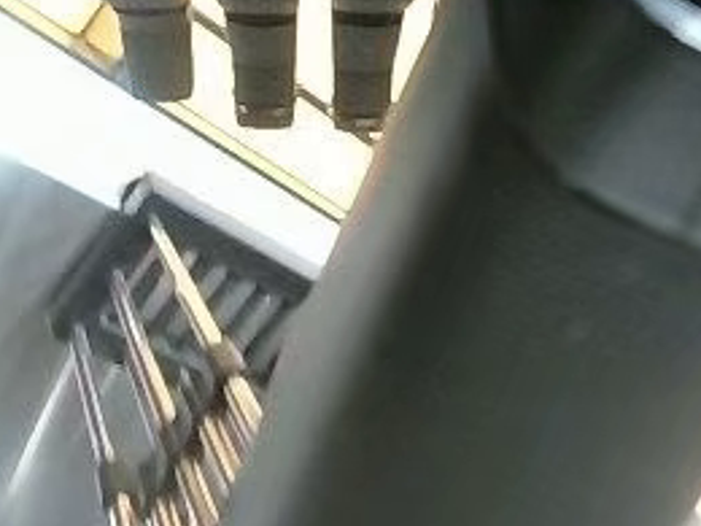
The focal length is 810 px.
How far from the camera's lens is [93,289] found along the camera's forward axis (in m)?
0.40

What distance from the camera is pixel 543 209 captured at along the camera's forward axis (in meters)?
0.06

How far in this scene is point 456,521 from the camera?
71mm

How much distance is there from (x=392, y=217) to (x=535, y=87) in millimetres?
16

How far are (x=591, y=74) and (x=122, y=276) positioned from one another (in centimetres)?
36.7

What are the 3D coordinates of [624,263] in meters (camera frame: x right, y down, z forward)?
(0.018, 0.000, 0.055)

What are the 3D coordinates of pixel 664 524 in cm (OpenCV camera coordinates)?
(2.6, 2.2, 7.2)

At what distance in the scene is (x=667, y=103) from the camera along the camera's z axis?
4.9cm

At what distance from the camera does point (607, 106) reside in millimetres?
51

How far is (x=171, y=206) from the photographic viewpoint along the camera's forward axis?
1.312 ft

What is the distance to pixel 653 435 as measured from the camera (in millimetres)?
65

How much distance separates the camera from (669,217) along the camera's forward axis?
0.172ft

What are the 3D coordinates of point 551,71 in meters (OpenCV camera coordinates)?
(0.013, -0.012, 0.052)

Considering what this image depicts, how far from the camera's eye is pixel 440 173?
6.0 centimetres
